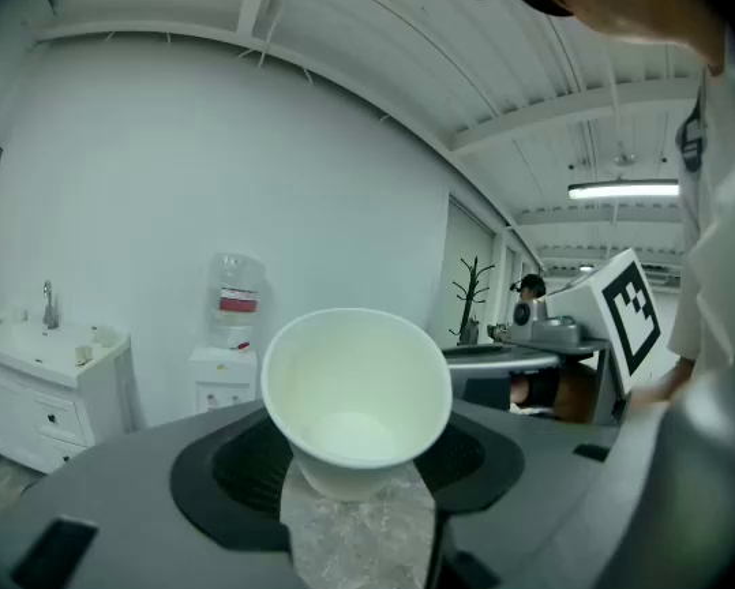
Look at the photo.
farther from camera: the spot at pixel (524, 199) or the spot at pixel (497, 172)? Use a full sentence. In terms of distance to the camera, between the spot at pixel (524, 199) and the spot at pixel (497, 172) the larger belongs to the spot at pixel (524, 199).
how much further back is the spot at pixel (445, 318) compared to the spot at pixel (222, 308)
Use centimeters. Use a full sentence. In this image, the spot at pixel (445, 318) is behind the spot at pixel (222, 308) by roughly 156.9 cm.
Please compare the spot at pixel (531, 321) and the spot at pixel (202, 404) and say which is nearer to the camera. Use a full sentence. In this photo, of the spot at pixel (531, 321) and the spot at pixel (202, 404), the one closer to the camera is the spot at pixel (531, 321).
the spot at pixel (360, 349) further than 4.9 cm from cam Yes
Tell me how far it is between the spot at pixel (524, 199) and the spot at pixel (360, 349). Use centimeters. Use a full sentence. distance from the spot at pixel (524, 199) to the spot at pixel (360, 349) is roughly 351.4 cm
